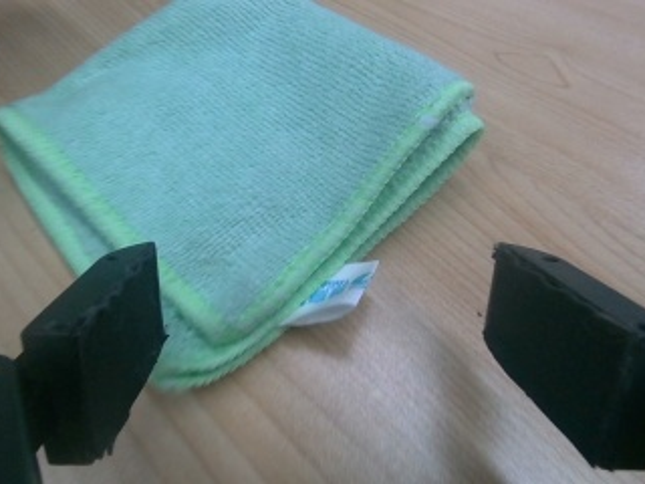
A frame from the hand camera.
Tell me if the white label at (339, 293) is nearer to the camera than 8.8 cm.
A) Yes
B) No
B)
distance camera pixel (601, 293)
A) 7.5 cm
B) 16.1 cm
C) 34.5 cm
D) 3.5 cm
A)
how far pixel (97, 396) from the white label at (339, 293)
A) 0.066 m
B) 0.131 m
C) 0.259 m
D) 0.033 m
A)
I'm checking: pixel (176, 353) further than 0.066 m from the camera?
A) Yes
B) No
A)
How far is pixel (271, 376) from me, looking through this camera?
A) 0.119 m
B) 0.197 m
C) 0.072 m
A)
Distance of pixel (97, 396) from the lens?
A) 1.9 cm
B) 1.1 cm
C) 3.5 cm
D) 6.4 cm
D)
